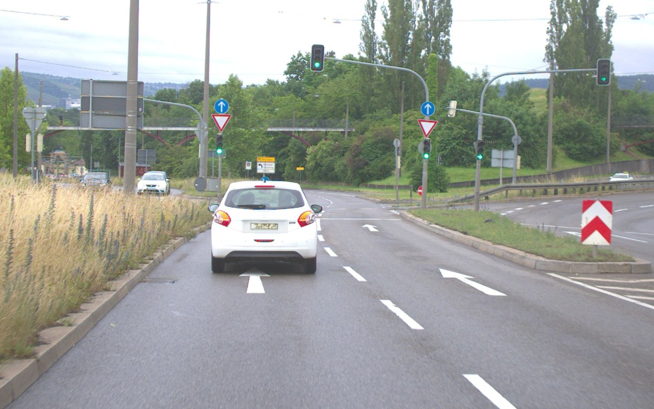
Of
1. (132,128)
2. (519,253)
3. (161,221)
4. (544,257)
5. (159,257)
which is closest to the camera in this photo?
(159,257)

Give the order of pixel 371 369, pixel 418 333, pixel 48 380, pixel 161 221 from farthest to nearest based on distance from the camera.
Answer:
pixel 161 221
pixel 418 333
pixel 371 369
pixel 48 380

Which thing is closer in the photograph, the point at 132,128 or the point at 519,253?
the point at 519,253

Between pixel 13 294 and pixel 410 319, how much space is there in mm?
5100

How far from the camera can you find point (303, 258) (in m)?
19.5

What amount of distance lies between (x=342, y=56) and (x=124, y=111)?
12.6m

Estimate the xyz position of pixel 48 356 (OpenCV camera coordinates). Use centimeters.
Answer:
(-209, 114, 953)

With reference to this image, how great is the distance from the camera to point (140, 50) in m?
40.4

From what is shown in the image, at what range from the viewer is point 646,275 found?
67.0 feet

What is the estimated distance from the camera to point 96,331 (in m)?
12.1

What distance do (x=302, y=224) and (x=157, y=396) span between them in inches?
414

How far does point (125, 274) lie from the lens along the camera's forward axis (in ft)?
55.5

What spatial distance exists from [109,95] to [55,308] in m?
31.0

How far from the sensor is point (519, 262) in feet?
75.9

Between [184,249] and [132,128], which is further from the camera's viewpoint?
[132,128]

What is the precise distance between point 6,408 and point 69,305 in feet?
13.7

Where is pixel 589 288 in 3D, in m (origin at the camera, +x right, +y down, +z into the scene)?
(3.72, 1.18, 18.06)

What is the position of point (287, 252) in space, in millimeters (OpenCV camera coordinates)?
(-589, 705, 18995)

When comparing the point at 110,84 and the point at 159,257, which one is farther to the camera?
the point at 110,84

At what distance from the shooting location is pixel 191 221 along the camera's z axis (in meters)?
29.7

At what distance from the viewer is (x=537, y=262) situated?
22.5 m

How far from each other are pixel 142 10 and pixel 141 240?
21.1 metres

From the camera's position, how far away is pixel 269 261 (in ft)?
64.9
